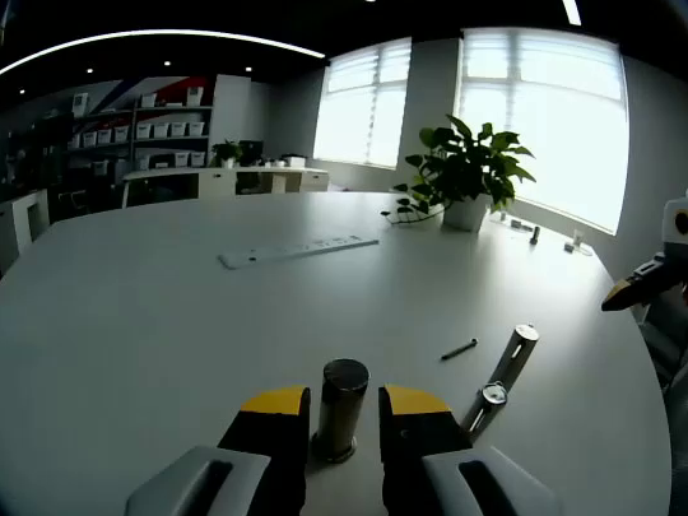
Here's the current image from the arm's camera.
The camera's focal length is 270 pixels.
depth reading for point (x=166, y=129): 3.64 metres.
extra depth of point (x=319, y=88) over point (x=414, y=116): 1.28 metres.
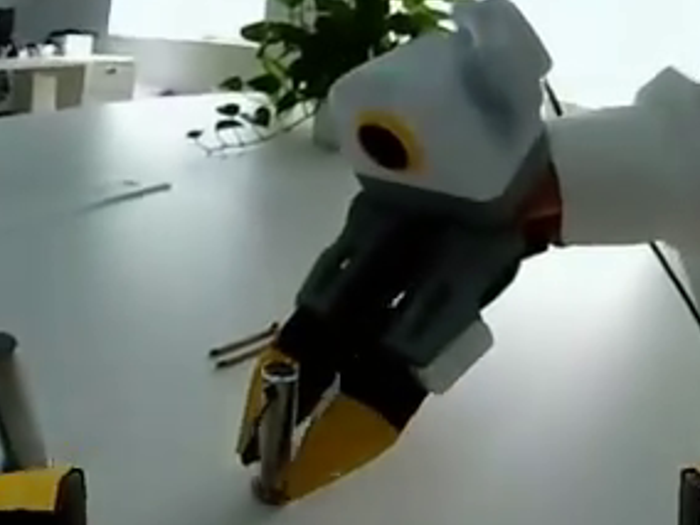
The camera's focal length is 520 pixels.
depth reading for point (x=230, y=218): 0.50 metres.
